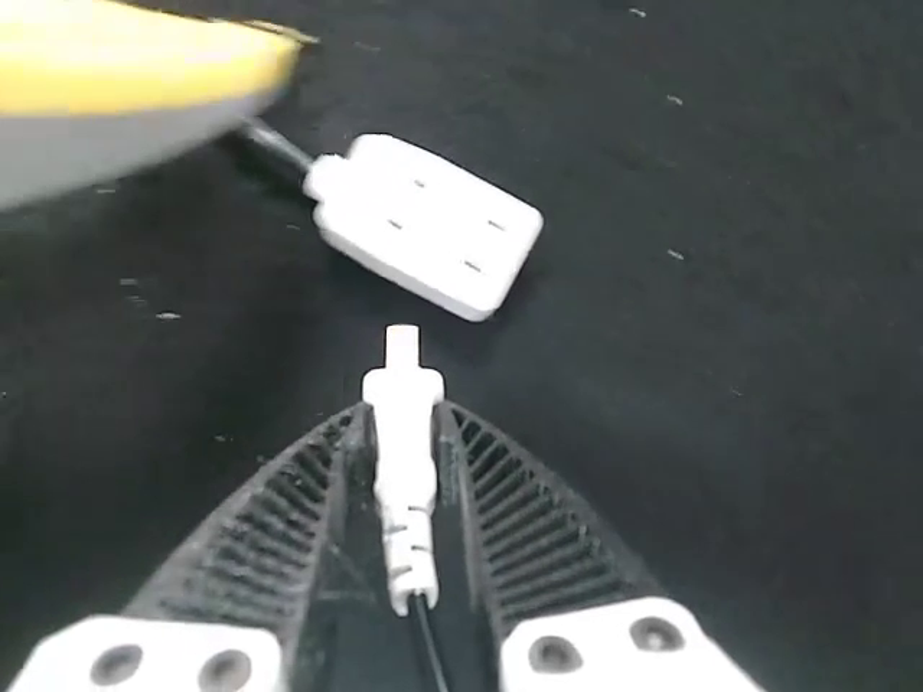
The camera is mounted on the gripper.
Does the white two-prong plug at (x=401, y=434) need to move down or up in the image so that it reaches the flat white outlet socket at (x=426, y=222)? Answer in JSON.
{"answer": "up"}

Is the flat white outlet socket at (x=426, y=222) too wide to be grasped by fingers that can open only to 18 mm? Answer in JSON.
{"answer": true}

